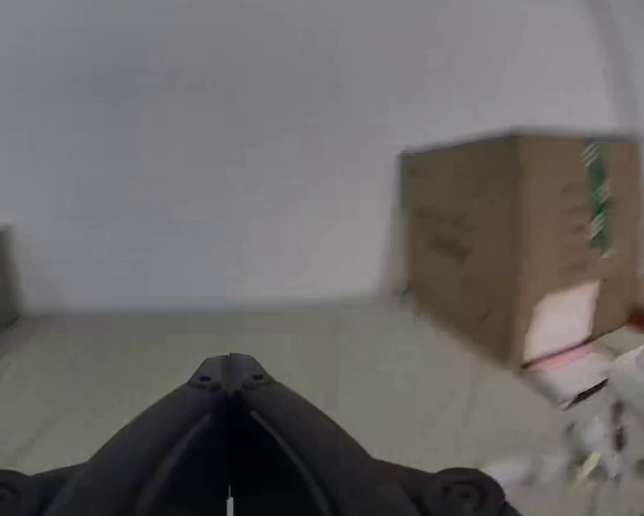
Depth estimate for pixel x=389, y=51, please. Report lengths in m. Its depth is about 1.057 meters.
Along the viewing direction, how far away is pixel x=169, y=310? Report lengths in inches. 43.3 inches, roughly.
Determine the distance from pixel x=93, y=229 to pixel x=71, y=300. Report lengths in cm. It comes to 31.4 centimeters.
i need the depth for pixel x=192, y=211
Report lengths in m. It's about 1.050 meters away.
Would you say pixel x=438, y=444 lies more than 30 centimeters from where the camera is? yes
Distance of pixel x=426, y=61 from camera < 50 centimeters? no
